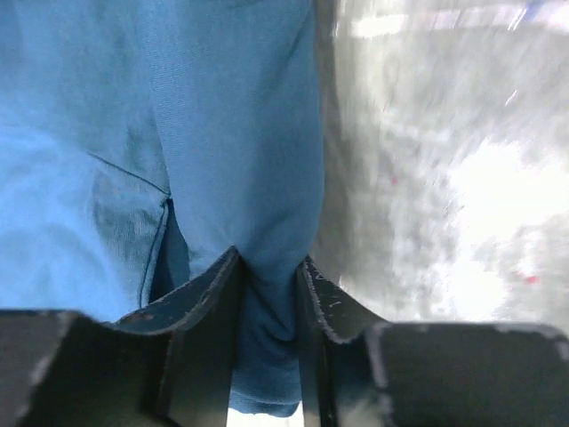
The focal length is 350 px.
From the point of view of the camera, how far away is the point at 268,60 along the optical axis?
0.404 feet

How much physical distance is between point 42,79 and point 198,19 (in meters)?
0.104

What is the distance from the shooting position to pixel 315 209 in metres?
0.135

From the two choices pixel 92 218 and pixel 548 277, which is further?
pixel 92 218

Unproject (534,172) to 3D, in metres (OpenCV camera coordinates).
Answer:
(0.095, -0.017, 0.130)

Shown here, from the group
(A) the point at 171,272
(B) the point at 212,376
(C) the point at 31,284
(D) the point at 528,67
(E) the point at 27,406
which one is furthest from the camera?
(C) the point at 31,284

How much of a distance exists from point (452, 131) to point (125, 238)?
156 mm

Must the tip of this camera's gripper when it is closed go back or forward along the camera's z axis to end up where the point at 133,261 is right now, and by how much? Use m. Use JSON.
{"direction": "forward", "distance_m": 0.023}

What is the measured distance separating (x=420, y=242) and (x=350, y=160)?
0.152ft

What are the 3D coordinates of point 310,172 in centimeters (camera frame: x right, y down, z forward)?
(1.0, -1.6, 13.2)

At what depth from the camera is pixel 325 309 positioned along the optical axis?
83mm

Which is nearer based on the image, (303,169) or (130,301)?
(303,169)

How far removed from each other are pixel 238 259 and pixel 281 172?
3.6cm

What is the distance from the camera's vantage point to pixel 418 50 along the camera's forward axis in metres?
0.131

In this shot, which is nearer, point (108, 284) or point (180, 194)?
point (180, 194)

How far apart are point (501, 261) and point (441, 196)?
37mm

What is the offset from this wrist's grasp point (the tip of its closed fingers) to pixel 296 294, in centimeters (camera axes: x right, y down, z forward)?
(1.1, 1.2, -1.9)

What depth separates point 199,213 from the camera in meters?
0.143

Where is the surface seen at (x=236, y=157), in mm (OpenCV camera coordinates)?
(-17, -21, 127)

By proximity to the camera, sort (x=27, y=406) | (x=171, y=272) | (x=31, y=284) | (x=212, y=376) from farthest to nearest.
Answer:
(x=31, y=284), (x=171, y=272), (x=212, y=376), (x=27, y=406)

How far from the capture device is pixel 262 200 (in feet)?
0.419

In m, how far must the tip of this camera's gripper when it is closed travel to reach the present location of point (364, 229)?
0.044

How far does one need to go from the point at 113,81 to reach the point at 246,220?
9.9 centimetres

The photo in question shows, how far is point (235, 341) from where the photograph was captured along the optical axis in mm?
120

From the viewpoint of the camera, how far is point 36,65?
0.171 m

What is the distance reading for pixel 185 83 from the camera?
0.127 metres

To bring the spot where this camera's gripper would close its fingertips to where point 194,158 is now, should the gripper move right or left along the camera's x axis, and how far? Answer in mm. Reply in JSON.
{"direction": "left", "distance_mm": 29}
